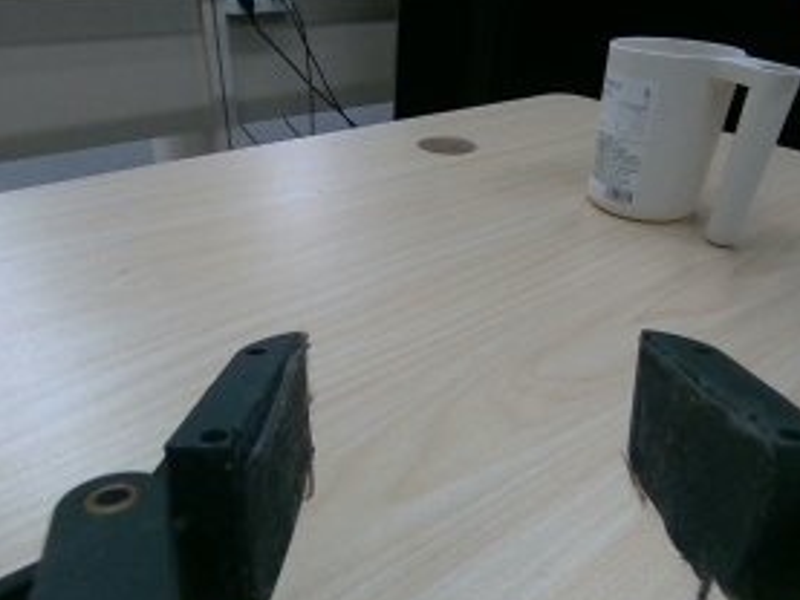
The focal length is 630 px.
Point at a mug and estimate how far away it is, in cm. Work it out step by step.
Pixel: (674, 79)
Endpoints: (603, 108), (766, 158)
Size in pixels = √((766 − 603)² + (158 − 108)²) = 170 px
True size ≈ 9.4 cm
Distance = focal length × true size ÷ size in pixels = 630 × 9.4 ÷ 170 = 34.8 cm
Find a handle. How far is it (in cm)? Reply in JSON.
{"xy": [772, 79], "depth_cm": 30.7}
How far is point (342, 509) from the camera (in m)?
0.191
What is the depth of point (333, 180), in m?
0.432
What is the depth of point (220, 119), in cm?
158.9
